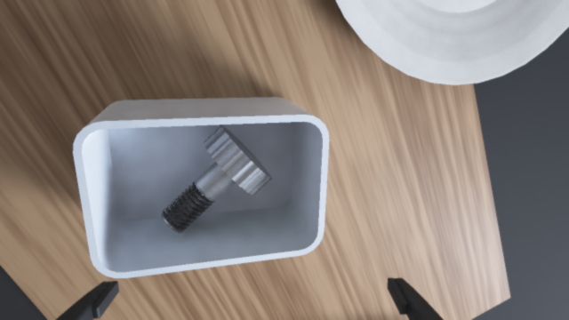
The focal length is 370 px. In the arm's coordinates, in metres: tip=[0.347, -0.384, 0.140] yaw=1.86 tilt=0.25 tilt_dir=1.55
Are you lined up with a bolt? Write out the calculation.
Bolt: pixel (217, 179)
Where the gripper would land: (226, 186)
Offset right in the image ≈ -0.006 m
Offset up in the image ≈ 0.006 m
Image right, in the arm's axes = (cos(yaw), sin(yaw)) = (cos(1.86), sin(1.86)) = (-0.285, 0.958)
Image up, in the arm's axes = (-sin(yaw), cos(yaw)) = (-0.958, -0.285)
Move = offset right × image right + offset up × image up = -0.006 × (-0.285, 0.958) + 0.006 × (-0.958, -0.285) = (-0.004, -0.007) m
Target = tip + move = (0.347, -0.384) + (-0.004, -0.007) = (0.343, -0.391) m
Length of the move = √((-0.004)² + (-0.007)²) = 0.008 m
Lined up (within 0.02 m)? 0.008 < 0.02, so yes
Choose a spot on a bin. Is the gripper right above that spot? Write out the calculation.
Bin: pixel (172, 160)
Where the gripper would land: (226, 186)
Offset right in the image ≈ -0.034 m
Offset up in the image ≈ 0.010 m
Image right, in the arm's axes = (cos(yaw), sin(yaw)) = (cos(1.86), sin(1.86)) = (-0.285, 0.958)
Image up, in the arm's axes = (-sin(yaw), cos(yaw)) = (-0.958, -0.285)
Move = offset right × image right + offset up × image up = -0.034 × (-0.285, 0.958) + 0.010 × (-0.958, -0.285) = (0.000, -0.035) m
Target = tip + move = (0.347, -0.384) + (0.000, -0.035) = (0.347, -0.419) m
Length of the move = √(0.000² + (-0.035)²) = 0.035 m
Lined up (within 0.02 m)? 0.035 ≥ 0.02, so no
